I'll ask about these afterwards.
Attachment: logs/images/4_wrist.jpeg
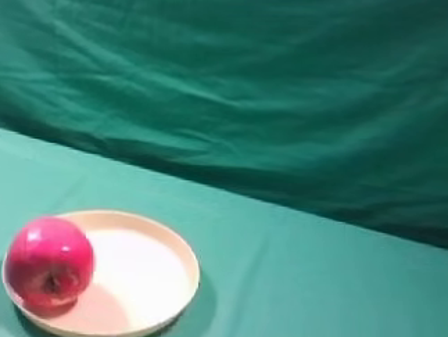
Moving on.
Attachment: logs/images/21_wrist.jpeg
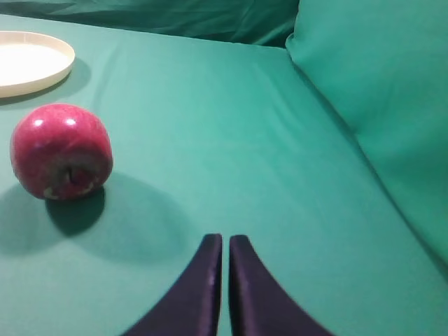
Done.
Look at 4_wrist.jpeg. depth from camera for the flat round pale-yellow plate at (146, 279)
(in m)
0.635 meters

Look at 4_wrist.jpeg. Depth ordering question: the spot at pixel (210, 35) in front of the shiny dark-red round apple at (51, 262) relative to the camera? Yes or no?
no

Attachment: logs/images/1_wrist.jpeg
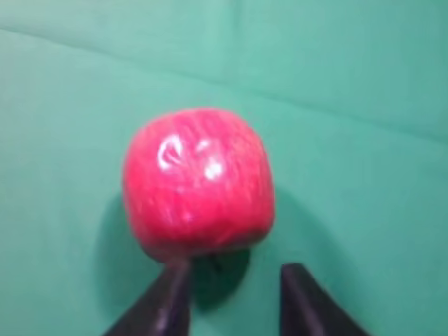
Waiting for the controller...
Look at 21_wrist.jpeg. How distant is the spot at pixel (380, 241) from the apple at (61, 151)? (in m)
0.233 meters

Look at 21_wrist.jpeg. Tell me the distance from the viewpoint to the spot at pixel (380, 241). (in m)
0.321 meters

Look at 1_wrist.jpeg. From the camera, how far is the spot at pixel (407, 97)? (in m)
0.330 meters

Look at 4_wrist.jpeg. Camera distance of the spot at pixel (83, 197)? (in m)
0.725 meters

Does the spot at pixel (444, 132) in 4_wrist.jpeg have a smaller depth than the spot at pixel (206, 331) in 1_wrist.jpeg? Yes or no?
no

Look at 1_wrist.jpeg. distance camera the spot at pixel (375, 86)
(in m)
0.331 meters

